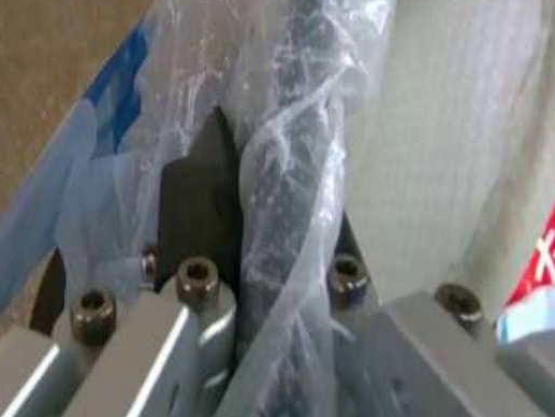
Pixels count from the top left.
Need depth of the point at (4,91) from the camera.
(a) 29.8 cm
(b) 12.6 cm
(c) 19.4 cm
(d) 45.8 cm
(d)
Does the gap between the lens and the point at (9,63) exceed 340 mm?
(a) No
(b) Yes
(b)
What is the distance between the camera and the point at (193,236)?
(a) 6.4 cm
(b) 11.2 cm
(b)
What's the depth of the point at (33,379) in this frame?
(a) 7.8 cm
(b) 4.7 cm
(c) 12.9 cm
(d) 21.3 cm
(a)
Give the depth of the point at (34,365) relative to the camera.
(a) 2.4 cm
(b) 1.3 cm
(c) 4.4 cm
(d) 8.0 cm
(d)
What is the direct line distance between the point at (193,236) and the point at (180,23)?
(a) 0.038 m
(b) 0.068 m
(b)
